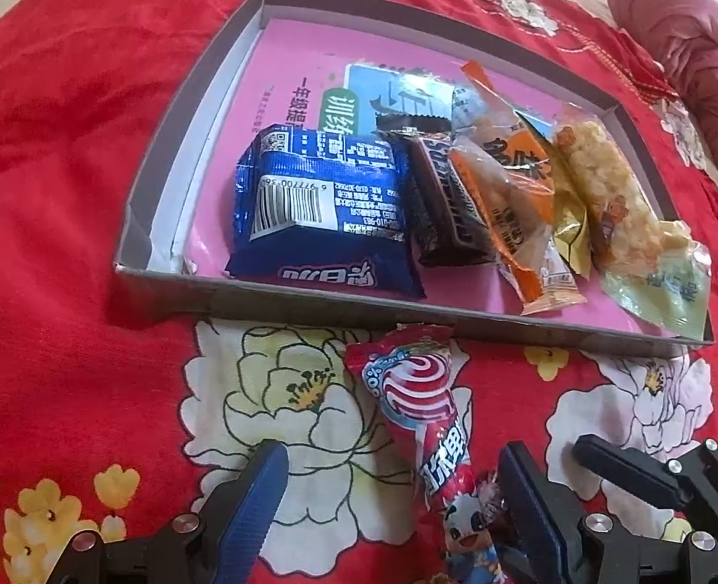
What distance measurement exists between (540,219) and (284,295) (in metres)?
0.091

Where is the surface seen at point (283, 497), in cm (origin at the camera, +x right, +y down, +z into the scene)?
(-2.7, 6.6, 11.1)

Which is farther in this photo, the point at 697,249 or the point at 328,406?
the point at 697,249

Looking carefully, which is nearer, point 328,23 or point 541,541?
point 541,541

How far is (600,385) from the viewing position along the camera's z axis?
15.6cm

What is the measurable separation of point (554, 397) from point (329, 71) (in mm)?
212

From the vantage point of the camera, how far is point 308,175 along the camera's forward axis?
0.430ft

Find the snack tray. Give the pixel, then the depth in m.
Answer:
[158,220], 0.125 m

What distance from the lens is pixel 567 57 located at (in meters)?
0.305

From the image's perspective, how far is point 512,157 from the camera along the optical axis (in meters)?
0.129

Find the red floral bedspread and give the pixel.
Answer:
[65,295]

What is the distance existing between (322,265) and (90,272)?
9.1cm

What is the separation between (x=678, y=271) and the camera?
16.8 centimetres

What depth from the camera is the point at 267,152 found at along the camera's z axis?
12.9cm

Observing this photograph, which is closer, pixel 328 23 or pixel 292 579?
pixel 292 579

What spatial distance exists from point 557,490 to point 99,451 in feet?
0.450

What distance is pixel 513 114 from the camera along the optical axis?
0.127 m

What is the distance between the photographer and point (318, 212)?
12.5 cm

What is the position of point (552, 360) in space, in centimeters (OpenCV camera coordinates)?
(8.6, 2.9, 15.3)
